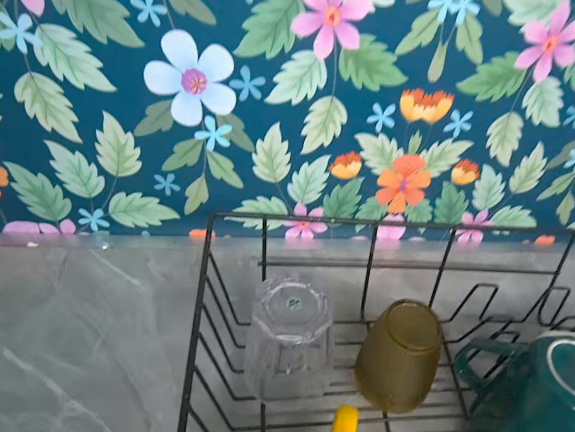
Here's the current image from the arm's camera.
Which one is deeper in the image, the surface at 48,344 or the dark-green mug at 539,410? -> surface at 48,344
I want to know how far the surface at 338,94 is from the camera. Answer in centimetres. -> 46.3
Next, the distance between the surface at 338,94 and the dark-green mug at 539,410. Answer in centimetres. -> 33.9
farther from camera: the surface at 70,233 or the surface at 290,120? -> surface at 70,233
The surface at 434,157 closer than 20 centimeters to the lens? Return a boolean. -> false
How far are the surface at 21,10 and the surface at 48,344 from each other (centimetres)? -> 28.1
